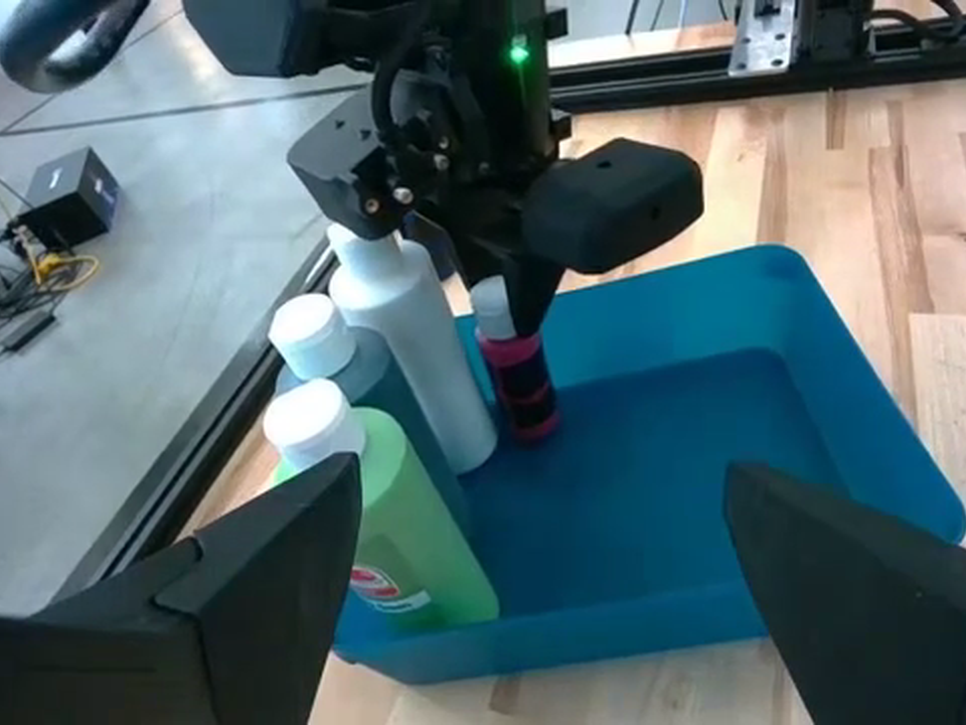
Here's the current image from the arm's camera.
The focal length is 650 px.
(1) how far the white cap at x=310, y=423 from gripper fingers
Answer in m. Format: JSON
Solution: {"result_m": 0.115}
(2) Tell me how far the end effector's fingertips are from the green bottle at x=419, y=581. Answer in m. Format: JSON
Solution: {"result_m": 0.157}
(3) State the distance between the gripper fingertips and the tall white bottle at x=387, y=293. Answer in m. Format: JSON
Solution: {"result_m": 0.194}
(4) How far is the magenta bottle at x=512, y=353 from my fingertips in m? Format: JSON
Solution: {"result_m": 0.229}
